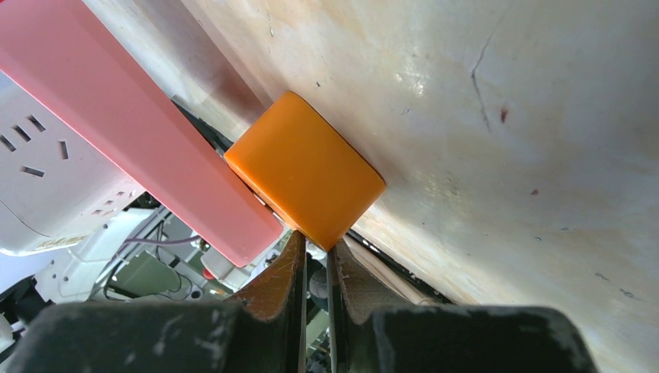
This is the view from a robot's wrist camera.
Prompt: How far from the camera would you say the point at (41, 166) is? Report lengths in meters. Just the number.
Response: 0.146

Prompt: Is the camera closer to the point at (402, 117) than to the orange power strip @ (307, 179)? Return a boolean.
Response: true

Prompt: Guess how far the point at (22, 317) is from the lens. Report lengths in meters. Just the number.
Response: 0.487

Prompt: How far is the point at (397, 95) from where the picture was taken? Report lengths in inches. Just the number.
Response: 2.7

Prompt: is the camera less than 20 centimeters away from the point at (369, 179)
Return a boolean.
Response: true

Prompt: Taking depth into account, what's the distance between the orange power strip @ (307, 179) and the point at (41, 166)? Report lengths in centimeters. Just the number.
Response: 12.4

